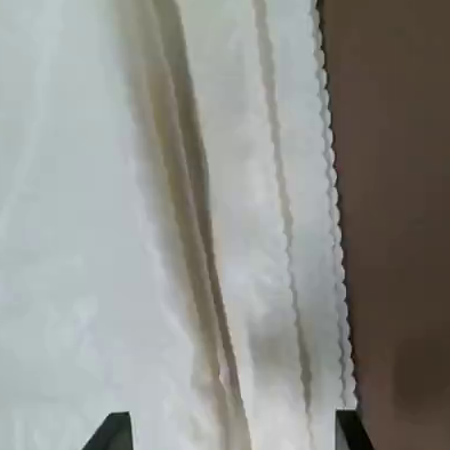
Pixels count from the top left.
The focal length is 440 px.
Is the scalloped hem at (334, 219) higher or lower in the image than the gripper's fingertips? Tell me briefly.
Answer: The scalloped hem at (334, 219) is higher in the image.
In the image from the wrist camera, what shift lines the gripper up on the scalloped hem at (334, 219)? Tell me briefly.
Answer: Just 3.6cm to the right and 7.1cm up.
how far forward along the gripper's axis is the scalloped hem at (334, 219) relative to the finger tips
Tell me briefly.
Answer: About 1.8cm along the axis.
